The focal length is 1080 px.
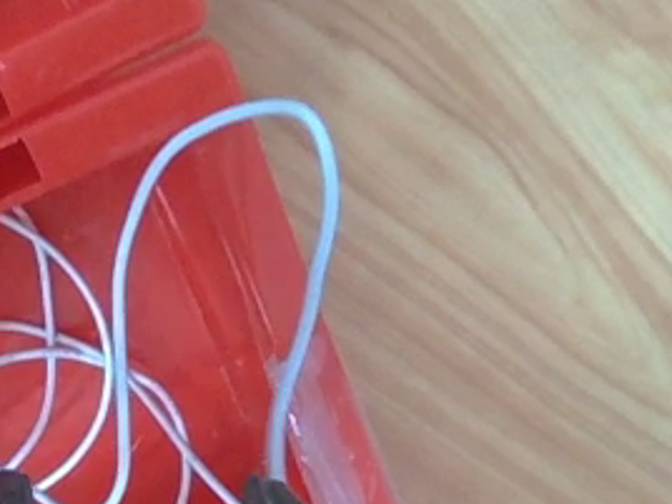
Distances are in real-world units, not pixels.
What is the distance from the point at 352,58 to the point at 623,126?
71mm

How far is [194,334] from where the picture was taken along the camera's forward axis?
24.5cm

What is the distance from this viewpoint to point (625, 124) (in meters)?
0.274

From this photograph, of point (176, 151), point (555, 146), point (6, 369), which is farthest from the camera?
point (555, 146)

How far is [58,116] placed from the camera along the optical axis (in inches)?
5.87

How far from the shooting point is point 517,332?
279 mm

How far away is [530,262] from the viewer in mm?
275

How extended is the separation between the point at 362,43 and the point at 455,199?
4.4 centimetres

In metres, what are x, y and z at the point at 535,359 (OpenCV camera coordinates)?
(0.050, 0.028, 0.284)

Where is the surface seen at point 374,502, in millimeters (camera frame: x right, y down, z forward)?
(6, 43, 182)

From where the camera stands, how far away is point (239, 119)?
158 millimetres

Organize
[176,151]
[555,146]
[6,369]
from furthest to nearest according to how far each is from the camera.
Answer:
[555,146], [6,369], [176,151]

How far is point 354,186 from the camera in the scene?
25.4cm

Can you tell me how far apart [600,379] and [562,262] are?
36 mm

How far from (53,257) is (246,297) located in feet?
0.258

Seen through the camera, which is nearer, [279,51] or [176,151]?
[176,151]

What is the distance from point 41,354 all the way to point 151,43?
0.338ft

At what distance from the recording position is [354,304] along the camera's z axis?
0.262 meters

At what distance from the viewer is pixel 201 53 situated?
6.07 inches

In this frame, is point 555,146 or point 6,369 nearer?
point 6,369

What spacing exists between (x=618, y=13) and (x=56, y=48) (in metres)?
0.158

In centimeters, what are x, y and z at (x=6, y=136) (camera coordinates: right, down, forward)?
(-4.6, -1.6, 14.7)
